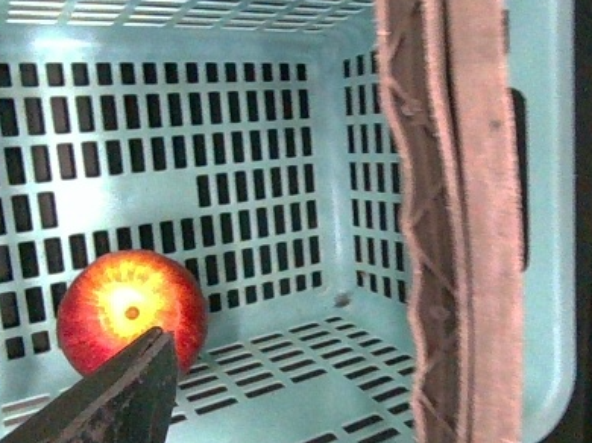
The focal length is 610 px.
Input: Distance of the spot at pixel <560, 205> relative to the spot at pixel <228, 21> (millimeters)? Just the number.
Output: 221
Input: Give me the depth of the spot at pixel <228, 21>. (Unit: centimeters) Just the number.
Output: 36.9
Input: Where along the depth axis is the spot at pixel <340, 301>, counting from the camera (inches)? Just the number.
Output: 18.1
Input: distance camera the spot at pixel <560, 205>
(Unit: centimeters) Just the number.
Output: 31.3
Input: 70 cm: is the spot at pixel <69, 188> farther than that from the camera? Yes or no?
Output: no
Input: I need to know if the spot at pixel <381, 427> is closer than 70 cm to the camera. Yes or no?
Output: yes
